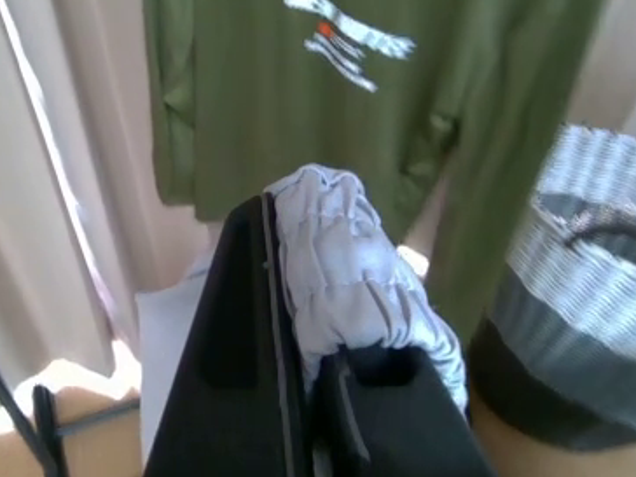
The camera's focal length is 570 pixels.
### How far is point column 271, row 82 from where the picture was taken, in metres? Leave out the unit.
0.710

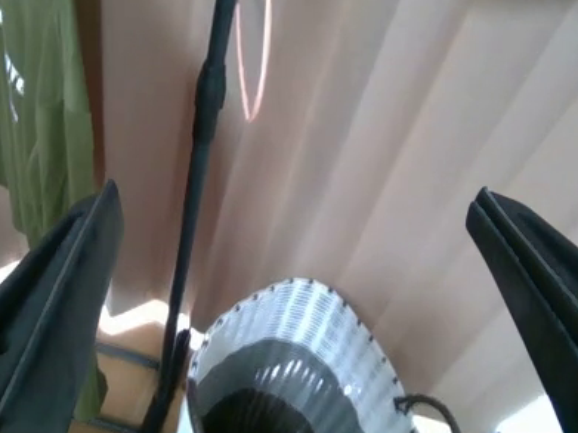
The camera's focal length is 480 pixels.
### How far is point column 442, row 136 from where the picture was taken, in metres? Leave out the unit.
0.706

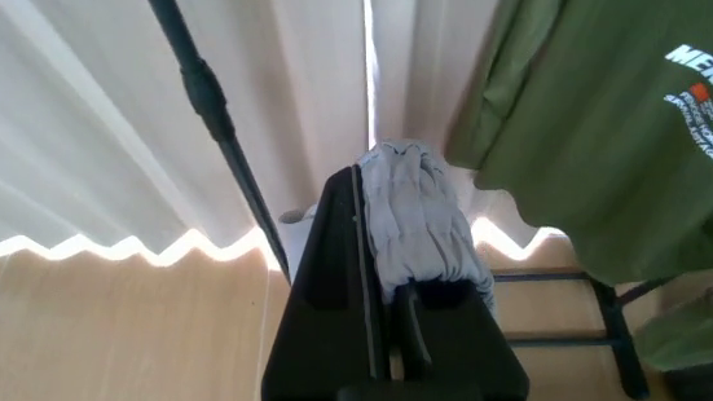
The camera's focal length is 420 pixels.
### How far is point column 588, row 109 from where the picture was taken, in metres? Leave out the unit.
0.579

